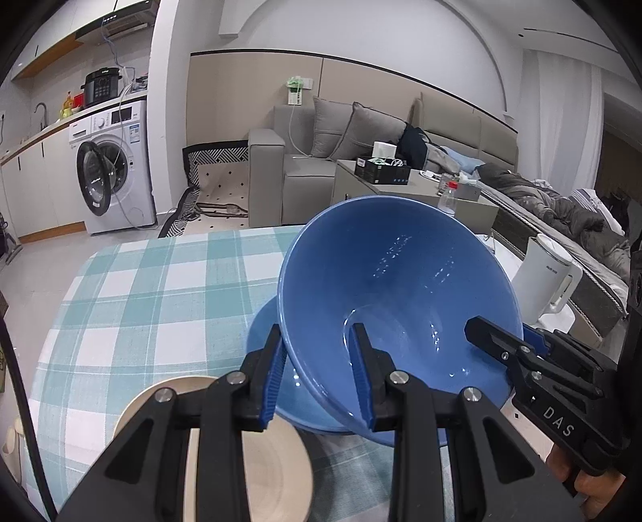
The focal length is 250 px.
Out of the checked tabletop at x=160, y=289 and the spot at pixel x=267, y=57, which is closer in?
In this photo, of the checked tabletop at x=160, y=289 and the spot at pixel x=267, y=57, the one closer to the camera is the checked tabletop at x=160, y=289.

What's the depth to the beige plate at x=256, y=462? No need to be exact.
By my estimate, the beige plate at x=256, y=462 is 0.17 metres from the camera.

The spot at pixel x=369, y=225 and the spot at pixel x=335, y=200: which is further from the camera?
In this photo, of the spot at pixel x=369, y=225 and the spot at pixel x=335, y=200, the more distant one is the spot at pixel x=335, y=200.

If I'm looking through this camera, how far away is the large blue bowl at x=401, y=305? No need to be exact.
Measured from the camera, the large blue bowl at x=401, y=305 is 0.20 metres away.

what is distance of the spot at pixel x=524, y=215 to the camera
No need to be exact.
The camera's distance to the spot at pixel x=524, y=215 comes out to 1.13 metres.

